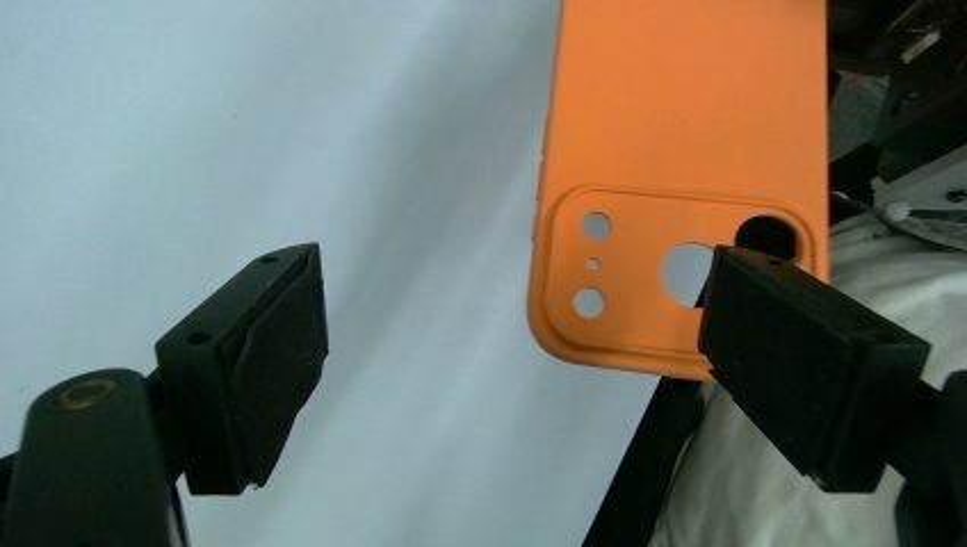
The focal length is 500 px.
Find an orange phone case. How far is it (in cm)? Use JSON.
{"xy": [687, 133], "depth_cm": 13.4}
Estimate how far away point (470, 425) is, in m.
0.25
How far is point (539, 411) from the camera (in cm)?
26.2
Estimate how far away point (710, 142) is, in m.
0.13
